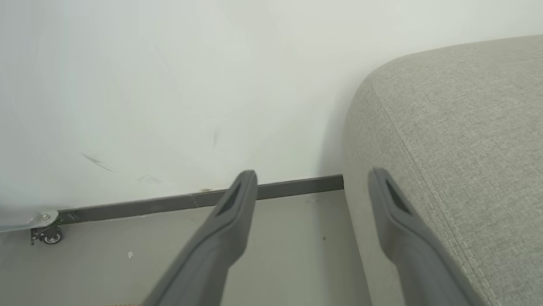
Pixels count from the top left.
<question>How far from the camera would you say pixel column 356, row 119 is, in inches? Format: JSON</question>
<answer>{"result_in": 14.7}</answer>
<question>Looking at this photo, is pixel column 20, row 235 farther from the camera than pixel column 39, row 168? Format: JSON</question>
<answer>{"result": true}</answer>
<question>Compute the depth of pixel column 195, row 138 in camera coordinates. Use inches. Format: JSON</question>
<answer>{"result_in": 22.7}</answer>
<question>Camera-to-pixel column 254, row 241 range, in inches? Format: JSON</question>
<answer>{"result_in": 23.7}</answer>
